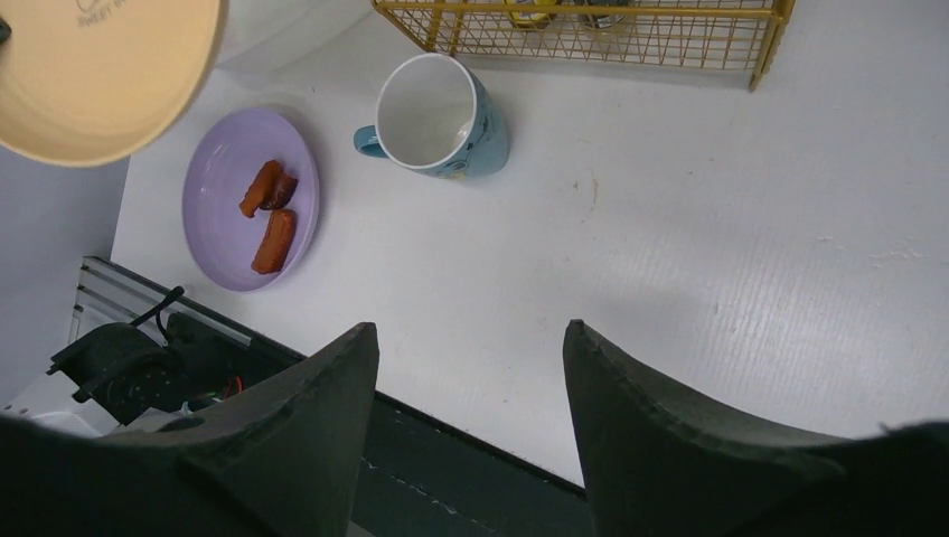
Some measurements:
**Quick one: left or right to line the gripper up with the mug?
a: left
b: right**
a

**quick depth q: does the mug need to go farther from the cam or closer to the cam to get to the yellow plate @ (106, 60)?
a: farther
b: closer**
b

**On the image's horizontal axis, does the yellow plate @ (106, 60) fall left or right of the mug?
a: right
b: left**
b

